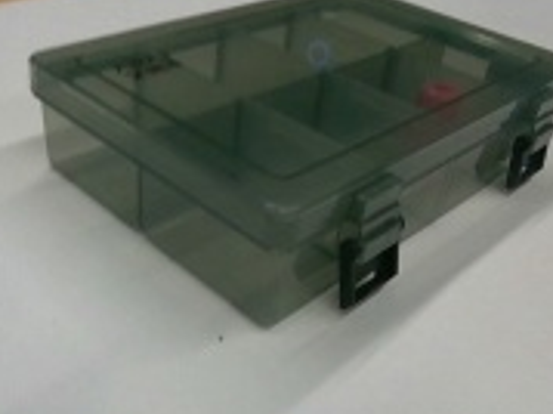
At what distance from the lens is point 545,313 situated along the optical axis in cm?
22.9

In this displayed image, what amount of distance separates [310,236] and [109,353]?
0.218 ft

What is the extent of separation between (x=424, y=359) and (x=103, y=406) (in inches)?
3.74

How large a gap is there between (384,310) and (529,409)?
0.171 feet

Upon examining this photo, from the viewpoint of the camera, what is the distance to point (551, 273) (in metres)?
0.250

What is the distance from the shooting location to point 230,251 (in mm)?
205

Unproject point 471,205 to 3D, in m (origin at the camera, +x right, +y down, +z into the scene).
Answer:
(0.081, 0.000, 0.286)

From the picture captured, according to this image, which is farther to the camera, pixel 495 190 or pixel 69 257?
pixel 495 190

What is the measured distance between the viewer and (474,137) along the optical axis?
0.825ft

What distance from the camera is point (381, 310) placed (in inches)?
8.67

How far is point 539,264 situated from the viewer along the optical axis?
25.4 centimetres

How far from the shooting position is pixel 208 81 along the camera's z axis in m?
0.252

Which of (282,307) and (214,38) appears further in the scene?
(214,38)

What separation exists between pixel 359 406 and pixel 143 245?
0.095 m

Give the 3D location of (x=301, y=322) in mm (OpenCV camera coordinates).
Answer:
(7, 36, 209)

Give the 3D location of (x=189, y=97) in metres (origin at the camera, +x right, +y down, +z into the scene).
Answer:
(-0.031, -0.039, 0.239)

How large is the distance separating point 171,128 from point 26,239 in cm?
6.6

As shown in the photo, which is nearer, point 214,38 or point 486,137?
point 486,137

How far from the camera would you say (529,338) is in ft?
0.714

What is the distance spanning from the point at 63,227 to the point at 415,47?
18.5 cm

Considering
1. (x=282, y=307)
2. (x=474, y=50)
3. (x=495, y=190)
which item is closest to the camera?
(x=282, y=307)

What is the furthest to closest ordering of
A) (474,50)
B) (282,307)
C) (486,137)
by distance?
1. (474,50)
2. (486,137)
3. (282,307)

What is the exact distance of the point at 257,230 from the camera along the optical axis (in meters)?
0.186
